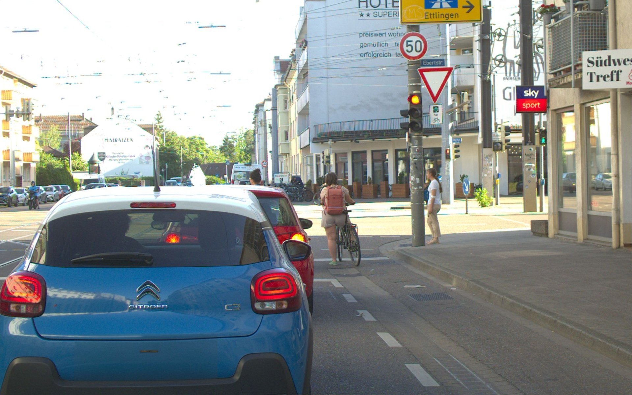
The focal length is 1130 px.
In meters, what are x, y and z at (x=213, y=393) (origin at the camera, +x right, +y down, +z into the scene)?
(-0.49, 0.97, 5.52)

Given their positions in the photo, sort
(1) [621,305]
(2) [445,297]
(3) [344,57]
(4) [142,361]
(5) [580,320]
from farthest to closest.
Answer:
1. (3) [344,57]
2. (2) [445,297]
3. (1) [621,305]
4. (5) [580,320]
5. (4) [142,361]

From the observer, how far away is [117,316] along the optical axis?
18.3 ft

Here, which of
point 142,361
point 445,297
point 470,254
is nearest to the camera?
point 142,361

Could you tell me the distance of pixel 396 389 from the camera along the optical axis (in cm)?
835

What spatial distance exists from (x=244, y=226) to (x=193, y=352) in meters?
0.72

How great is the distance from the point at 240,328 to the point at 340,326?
644 cm

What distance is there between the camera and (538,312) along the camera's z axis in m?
11.8

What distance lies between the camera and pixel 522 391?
8233 mm

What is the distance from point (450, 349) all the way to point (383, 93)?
211 ft

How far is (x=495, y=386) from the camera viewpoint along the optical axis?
8.57 meters

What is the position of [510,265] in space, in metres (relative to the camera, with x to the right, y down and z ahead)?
(2.99, 1.09, 17.14)

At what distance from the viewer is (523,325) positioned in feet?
38.2

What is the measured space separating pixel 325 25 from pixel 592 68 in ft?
183

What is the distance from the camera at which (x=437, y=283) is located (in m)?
16.6

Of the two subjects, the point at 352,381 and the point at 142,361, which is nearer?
the point at 142,361

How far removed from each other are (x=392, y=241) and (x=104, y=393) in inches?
829

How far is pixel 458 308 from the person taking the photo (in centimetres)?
1334

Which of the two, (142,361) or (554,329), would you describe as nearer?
(142,361)

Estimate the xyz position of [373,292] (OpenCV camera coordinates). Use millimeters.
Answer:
(830, 1386, 15842)

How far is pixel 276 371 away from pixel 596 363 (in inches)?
174

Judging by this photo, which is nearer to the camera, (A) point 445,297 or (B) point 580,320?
(B) point 580,320

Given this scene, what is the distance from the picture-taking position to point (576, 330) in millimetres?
10440
